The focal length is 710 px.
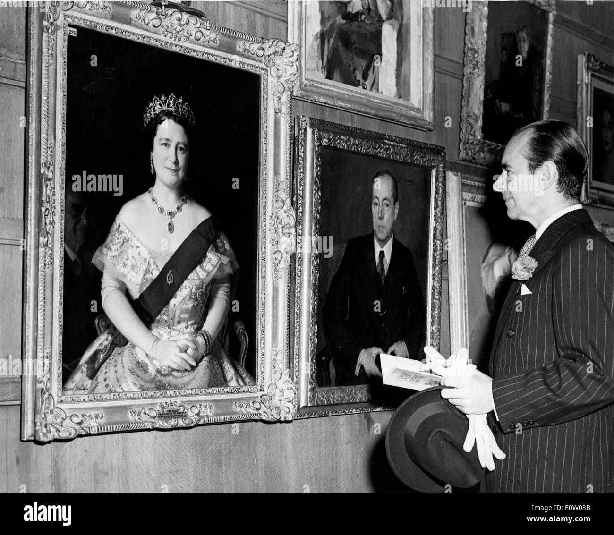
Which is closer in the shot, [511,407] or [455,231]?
[511,407]

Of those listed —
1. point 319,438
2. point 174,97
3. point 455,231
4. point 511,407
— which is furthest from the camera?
point 455,231

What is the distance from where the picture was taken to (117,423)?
2.71m

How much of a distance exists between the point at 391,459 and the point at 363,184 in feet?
5.25

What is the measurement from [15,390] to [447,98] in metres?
2.94

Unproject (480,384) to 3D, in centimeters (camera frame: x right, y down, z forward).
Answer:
(60, 41, 247)

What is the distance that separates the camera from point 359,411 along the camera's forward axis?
12.0ft

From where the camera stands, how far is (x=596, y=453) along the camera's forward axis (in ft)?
8.20

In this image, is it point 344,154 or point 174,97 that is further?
point 344,154

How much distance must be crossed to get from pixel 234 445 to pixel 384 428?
972mm

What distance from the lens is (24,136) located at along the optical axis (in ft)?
8.52

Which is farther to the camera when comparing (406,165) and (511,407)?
(406,165)

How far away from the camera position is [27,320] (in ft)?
8.18

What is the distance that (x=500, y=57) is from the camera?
4484 millimetres

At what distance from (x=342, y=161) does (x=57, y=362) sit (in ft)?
5.62

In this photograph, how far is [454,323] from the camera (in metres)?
4.18

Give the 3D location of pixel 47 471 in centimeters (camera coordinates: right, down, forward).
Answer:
(-96, 75, 261)

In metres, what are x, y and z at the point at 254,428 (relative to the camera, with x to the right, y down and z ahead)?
(-0.24, 0.74, 3.26)

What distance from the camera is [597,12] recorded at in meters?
5.44

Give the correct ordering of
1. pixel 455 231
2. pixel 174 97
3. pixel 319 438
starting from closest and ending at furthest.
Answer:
pixel 174 97 < pixel 319 438 < pixel 455 231

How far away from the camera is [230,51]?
10.3 ft

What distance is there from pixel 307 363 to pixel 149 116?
4.39 ft

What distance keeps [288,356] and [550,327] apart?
1259 mm
